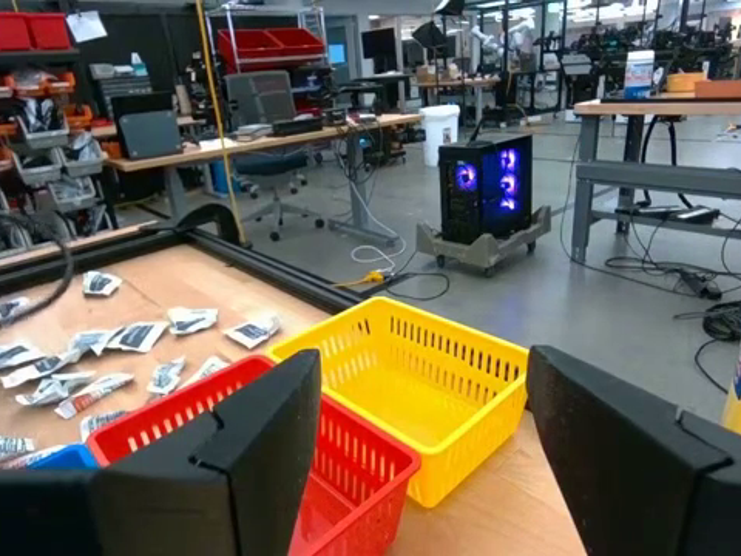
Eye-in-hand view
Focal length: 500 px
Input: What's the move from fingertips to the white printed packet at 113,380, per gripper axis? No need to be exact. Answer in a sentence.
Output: My fingers reach the white printed packet at 113,380 once I move 23 centimetres left, 17 centimetres down and 27 centimetres forward.
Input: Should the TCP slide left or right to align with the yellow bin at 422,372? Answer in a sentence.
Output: With respect to the fingers, the yellow bin at 422,372 is located on the right.
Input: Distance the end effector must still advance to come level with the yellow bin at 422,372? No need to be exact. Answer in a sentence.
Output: The forward offset of the yellow bin at 422,372 from the gripper's fingertips along the approach axis is 23 centimetres.
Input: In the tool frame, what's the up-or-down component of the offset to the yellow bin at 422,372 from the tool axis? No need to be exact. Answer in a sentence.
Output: Measured in the wrist cam image, the yellow bin at 422,372's vertical distance from the end effector's aim line is 14 centimetres down.
